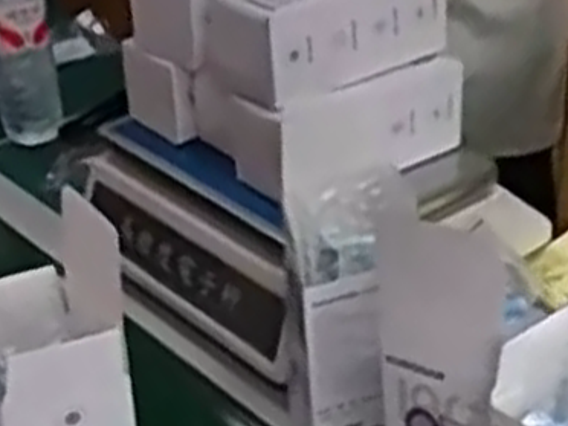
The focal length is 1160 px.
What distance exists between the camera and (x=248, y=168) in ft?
2.823

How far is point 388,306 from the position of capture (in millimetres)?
628

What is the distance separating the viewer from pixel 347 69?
833 millimetres

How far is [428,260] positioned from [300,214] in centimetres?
11.0

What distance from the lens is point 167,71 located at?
89.2cm

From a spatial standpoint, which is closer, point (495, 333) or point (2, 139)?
point (495, 333)

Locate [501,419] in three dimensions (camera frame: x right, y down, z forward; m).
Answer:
(0.105, 0.100, 0.567)

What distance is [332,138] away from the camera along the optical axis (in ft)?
2.238

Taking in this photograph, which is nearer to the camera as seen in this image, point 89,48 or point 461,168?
point 461,168

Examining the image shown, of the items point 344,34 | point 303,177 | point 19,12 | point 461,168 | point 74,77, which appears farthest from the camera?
point 74,77

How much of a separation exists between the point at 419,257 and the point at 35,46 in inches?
25.96

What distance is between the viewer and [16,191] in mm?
1215

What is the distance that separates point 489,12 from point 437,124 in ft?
0.731

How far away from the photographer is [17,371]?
1.907 ft

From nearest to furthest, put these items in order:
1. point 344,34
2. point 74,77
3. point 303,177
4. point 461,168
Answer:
point 303,177 → point 344,34 → point 461,168 → point 74,77

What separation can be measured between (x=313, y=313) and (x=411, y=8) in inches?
11.03

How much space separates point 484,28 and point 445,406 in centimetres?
52.4

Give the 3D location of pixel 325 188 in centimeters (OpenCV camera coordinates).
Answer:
(2.5, -1.4, 69.6)

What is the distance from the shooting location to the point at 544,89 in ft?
3.620

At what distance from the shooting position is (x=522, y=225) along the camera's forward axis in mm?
951

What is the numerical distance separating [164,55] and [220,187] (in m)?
0.115

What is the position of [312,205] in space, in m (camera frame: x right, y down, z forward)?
(0.017, -0.004, 0.694)

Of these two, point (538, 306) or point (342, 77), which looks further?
point (342, 77)
